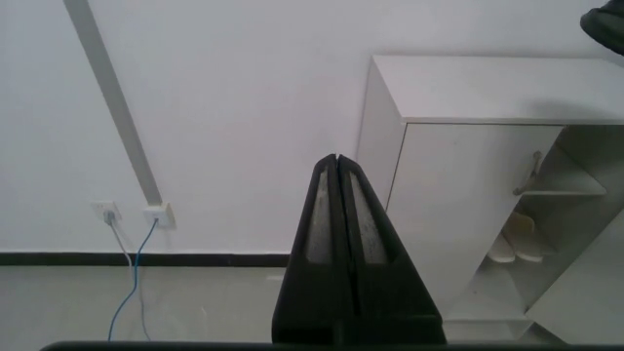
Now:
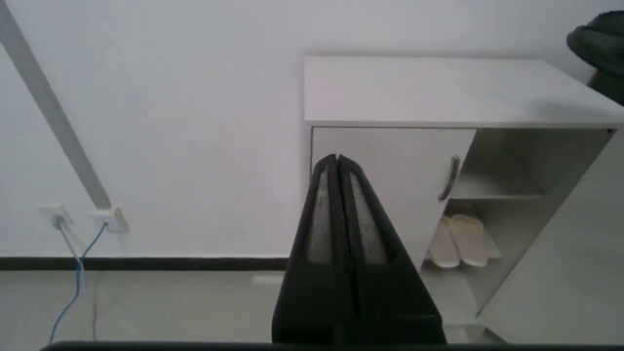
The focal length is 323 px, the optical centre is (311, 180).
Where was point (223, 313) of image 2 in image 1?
[268, 308]
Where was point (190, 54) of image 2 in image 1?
[259, 53]
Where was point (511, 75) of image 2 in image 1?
[580, 74]
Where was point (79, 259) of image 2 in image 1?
[128, 255]
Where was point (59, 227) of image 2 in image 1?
[110, 223]
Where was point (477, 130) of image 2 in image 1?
[563, 127]
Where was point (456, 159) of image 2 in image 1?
[538, 155]
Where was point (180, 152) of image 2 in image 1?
[237, 149]
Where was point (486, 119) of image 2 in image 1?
[576, 116]
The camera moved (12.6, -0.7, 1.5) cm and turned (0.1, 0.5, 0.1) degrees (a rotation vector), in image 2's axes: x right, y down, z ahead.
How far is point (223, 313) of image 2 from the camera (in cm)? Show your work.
Same point in image 1: (268, 308)
Lens distortion: small
Corrected for the turn = (268, 308) rotated by (-0.1, -0.5, -0.1) degrees = (265, 309)
Shift in x = 265 − 223 = 42 px
Pixels from centre = 265 − 311 = -46 px
Depth = (focal length × move right − pixels from centre × move ahead) / shift = (323 × 12.6 − (-46) × 1.5) / 42 = (4069.8 − (-69)) / 42 = 4138.8 / 42 = 98.5 cm
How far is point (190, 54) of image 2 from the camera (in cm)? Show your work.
Same point in image 1: (259, 53)
Lens distortion: small
Corrected for the turn = (259, 53) rotated by (-0.1, -0.5, -0.1) degrees = (256, 54)
Shift in x = 256 − 190 = 66 px
Pixels from centre = 256 − 311 = -55 px
Depth = (focal length × move right − pixels from centre × move ahead) / shift = (323 × 12.6 − (-55) × 1.5) / 66 = (4069.8 − (-82.5)) / 66 = 4152.3 / 66 = 62.9 cm
